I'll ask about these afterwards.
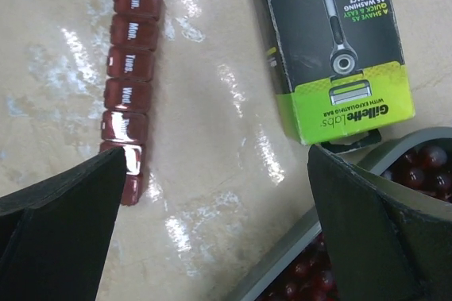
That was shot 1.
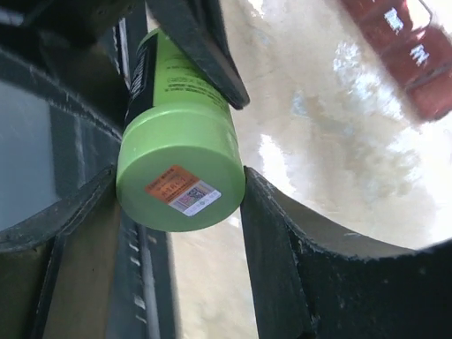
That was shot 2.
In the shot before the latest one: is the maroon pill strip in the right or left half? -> Left
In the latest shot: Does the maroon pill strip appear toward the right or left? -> Right
